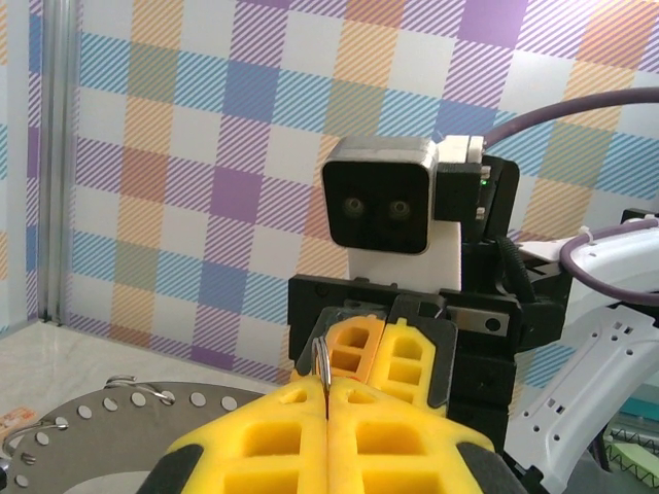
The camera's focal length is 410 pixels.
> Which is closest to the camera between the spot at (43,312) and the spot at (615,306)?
Between the spot at (43,312) and the spot at (615,306), the one closer to the camera is the spot at (615,306).
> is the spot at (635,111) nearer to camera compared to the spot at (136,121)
Yes.
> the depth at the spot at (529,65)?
The range from the camera to the spot at (529,65) is 604 mm.
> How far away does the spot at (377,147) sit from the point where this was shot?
Seen from the camera, the spot at (377,147) lies at a depth of 156 mm.
